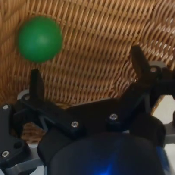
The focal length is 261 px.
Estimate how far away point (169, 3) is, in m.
0.27
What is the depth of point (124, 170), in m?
0.10
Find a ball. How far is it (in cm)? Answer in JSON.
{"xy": [39, 38], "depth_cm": 24.9}
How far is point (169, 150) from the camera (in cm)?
43.7
